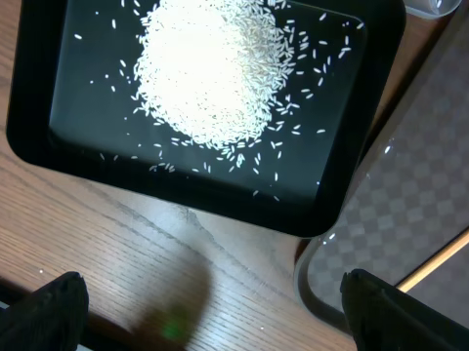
the black tray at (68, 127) offset left or right of the fingertips: left by 5.1 inches
fingertip plane to the black tray: 8.1 inches
